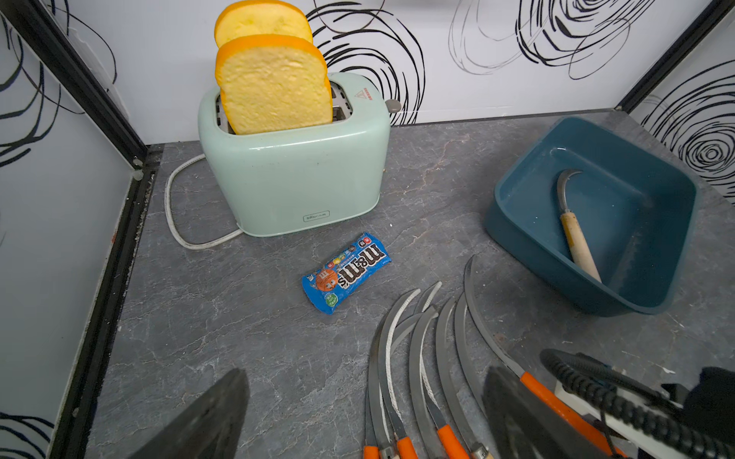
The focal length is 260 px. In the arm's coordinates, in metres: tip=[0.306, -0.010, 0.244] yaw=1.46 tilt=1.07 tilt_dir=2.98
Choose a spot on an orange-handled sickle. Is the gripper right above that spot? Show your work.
Orange-handled sickle: pixel (450, 437)
Going straight down, the gripper lands at: (346, 404)
Error right in the picture ≈ 0.114 m
Error up in the picture ≈ -0.030 m
Picture right, in the arm's axes = (cos(yaw), sin(yaw)) = (cos(1.46), sin(1.46)) = (0.111, 0.994)
Picture up, in the arm's axes = (-sin(yaw), cos(yaw)) = (-0.994, 0.111)
Move = error right × picture right + error up × picture up = 0.114 × (0.111, 0.994) + (-0.030) × (-0.994, 0.111) = (0.042, 0.110) m
Goal = tip + move = (0.306, -0.010) + (0.042, 0.110) = (0.348, 0.100) m
Length of the move = √(0.042² + 0.110²) = 0.118 m
Lined up (within 0.02 m)? 0.118 ≥ 0.02, so no
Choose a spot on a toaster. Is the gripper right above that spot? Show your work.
Toaster: pixel (299, 179)
Going straight down, the gripper lands at: (346, 404)
Error right in the picture ≈ -0.066 m
Error up in the picture ≈ 0.210 m
Picture right, in the arm's axes = (cos(yaw), sin(yaw)) = (cos(1.46), sin(1.46)) = (0.111, 0.994)
Picture up, in the arm's axes = (-sin(yaw), cos(yaw)) = (-0.994, 0.111)
Move = error right × picture right + error up × picture up = -0.066 × (0.111, 0.994) + 0.210 × (-0.994, 0.111) = (-0.216, -0.042) m
Goal = tip + move = (0.306, -0.010) + (-0.216, -0.042) = (0.090, -0.052) m
Length of the move = √((-0.216)² + (-0.042)²) = 0.220 m
Lined up (within 0.02 m)? 0.220 ≥ 0.02, so no
